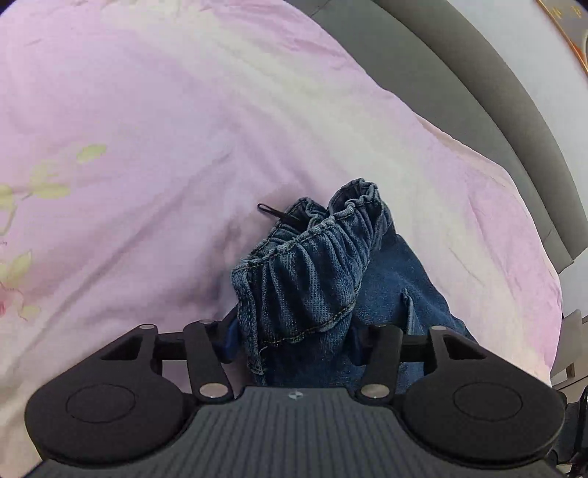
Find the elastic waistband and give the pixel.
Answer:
(312, 265)

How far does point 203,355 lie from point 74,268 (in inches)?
4.09

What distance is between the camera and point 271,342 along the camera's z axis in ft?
0.423

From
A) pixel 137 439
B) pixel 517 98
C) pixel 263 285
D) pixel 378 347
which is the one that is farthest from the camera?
pixel 517 98

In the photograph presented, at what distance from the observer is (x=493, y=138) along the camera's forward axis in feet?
3.051

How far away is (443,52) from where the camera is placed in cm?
79.8

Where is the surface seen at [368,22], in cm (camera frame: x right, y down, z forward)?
(26.3, -89.0, 78.2)

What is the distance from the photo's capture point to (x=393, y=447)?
0.044 meters

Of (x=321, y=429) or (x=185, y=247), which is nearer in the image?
(x=321, y=429)

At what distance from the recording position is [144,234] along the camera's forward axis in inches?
6.01

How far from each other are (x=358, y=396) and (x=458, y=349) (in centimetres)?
4.6

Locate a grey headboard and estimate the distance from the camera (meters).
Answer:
[488,121], 0.901 meters

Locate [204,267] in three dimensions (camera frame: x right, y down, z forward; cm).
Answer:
(-6.1, 1.0, 16.9)

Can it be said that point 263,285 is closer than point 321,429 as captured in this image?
No

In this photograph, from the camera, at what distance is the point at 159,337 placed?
0.304 feet

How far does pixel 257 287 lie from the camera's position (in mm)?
132

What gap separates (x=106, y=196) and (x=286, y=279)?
12.8 centimetres

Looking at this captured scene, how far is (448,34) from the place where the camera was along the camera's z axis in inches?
29.45

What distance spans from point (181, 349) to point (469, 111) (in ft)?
4.152
